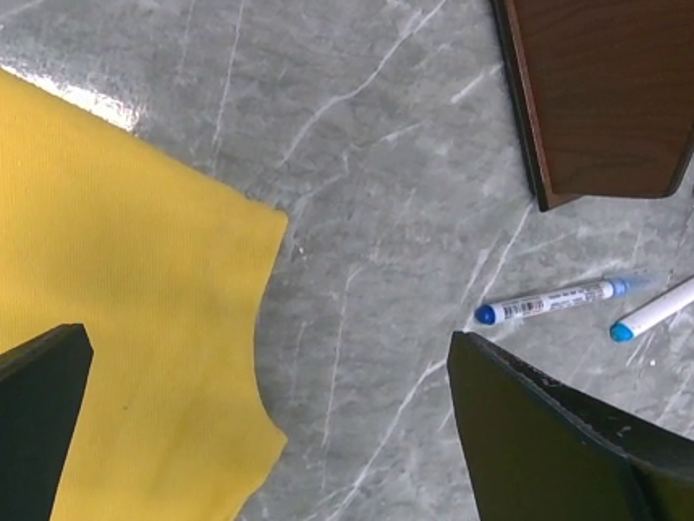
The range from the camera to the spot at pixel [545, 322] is 0.394 meters.
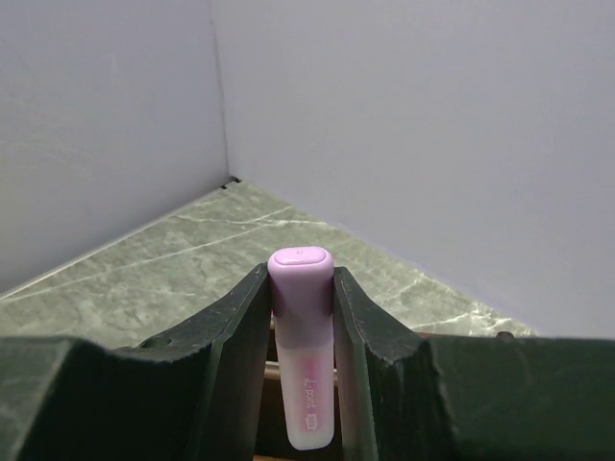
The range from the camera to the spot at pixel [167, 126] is 0.562 meters.
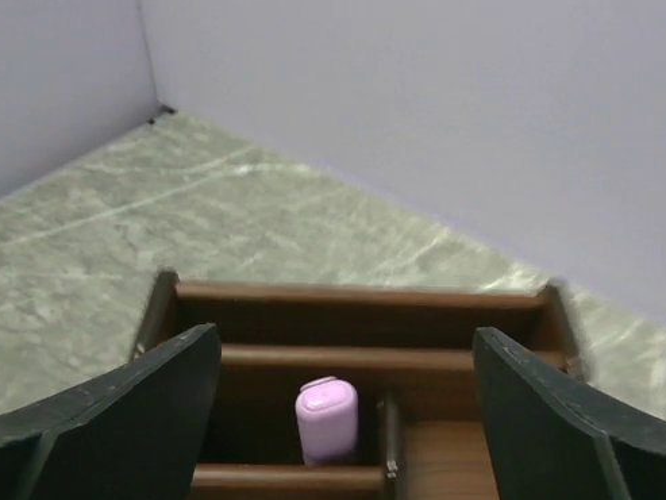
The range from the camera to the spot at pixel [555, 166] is 0.395 meters.
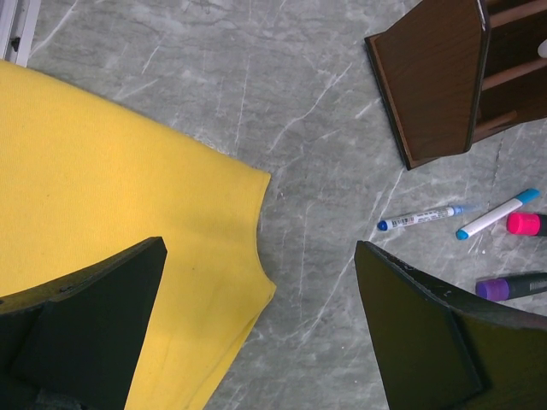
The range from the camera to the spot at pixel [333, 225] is 0.358 meters.
